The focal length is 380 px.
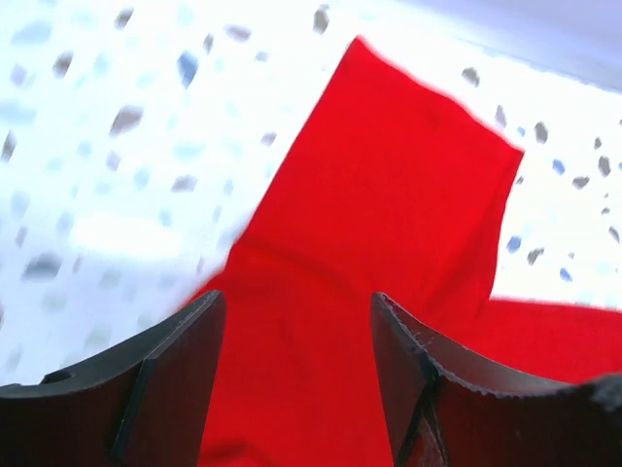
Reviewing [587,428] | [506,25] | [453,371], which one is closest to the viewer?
[587,428]

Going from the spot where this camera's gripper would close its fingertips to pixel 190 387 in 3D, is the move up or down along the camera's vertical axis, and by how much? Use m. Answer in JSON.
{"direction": "down", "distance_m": 0.018}

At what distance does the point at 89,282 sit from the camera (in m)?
0.230

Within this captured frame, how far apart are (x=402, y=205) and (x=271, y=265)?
0.105 meters

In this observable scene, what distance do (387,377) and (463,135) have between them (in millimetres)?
234

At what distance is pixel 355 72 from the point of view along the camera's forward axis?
0.277m

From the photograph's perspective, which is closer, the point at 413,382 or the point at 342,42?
the point at 413,382

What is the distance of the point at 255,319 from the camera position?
0.820ft

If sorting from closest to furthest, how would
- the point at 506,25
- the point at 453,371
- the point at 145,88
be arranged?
the point at 453,371 → the point at 145,88 → the point at 506,25

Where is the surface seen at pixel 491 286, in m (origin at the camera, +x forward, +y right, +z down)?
(0.294, 0.136, 0.039)

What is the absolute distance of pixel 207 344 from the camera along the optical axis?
0.122m

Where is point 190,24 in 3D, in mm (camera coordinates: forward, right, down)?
(253, -86, -142)

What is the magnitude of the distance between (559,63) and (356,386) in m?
0.320

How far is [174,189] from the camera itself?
0.803ft

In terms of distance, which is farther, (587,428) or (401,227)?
(401,227)

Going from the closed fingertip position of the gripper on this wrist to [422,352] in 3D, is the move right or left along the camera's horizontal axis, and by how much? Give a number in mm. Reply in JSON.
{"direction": "right", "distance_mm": 32}

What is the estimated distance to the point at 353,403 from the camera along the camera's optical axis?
263 millimetres

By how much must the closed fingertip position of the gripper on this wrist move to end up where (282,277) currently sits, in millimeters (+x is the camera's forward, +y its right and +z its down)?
(107, -15, 3)

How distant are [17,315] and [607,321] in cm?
43.7

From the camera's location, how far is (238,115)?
0.257m

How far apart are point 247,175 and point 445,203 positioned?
0.149 m

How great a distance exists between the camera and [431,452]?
0.075m

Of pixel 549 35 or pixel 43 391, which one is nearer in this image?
pixel 43 391

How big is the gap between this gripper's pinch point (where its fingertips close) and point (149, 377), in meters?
0.074

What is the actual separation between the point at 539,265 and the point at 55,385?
33.3cm

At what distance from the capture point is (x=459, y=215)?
0.290 meters

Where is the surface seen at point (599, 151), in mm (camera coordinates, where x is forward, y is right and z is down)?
(328, 247, -75)
